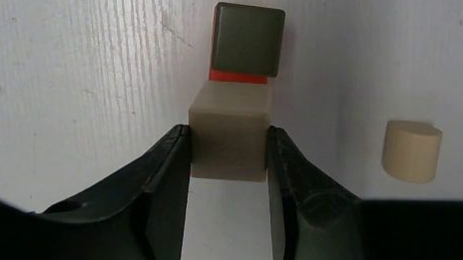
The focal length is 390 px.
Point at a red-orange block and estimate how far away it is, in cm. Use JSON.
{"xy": [233, 75], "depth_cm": 17.0}
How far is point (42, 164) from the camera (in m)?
0.23
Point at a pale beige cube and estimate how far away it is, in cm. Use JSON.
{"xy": [229, 122], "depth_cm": 14.0}
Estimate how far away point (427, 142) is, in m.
0.22
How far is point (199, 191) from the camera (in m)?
0.24
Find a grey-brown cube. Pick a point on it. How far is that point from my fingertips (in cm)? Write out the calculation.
Where the fingertips would meet: pixel (229, 136), depth ≈ 14.9 cm
Grey-brown cube: pixel (248, 38), depth ≈ 16.5 cm
Ahead = object depth - fingertip depth = 16.5 - 14.9 = 1.6 cm
Right of the fingertips ≈ 0.7 cm
Down from the fingertips ≈ -4.0 cm
Total distance = sqrt(ahead^2 + right^2 + down^2) = sqrt(1.6^2 + 0.7^2 + (-4.0)^2) = 4.4 cm
